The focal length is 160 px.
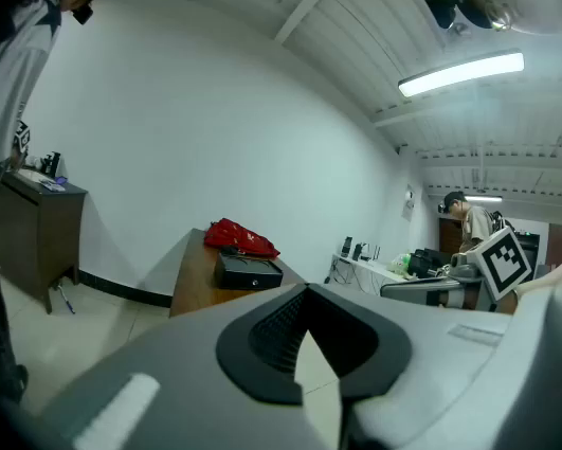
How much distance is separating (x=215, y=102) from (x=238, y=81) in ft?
0.993

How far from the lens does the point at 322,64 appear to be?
1306mm

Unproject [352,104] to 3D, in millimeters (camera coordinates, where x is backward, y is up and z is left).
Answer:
(-1647, 1608, -932)

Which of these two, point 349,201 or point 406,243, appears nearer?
point 349,201

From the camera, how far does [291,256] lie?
1.618 m

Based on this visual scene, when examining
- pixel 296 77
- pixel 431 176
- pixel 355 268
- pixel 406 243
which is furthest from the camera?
pixel 431 176

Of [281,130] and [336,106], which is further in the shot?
[336,106]

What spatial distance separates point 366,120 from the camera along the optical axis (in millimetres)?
1805

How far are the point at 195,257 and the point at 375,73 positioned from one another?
244.3 cm

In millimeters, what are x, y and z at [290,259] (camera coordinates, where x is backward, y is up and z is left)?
(-1619, -358, -94)

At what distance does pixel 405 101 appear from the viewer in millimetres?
1355

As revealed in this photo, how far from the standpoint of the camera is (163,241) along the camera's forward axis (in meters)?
1.109

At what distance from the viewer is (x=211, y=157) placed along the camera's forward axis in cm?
113.9

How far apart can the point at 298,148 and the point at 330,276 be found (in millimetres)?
1556

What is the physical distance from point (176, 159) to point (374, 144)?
7.993 ft

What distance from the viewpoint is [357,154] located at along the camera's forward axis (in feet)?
5.882

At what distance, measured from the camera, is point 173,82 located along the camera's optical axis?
2.821 ft

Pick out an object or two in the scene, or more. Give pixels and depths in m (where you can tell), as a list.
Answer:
- ceiling lamp [459,73]
- table [192,287]: 0.479 m
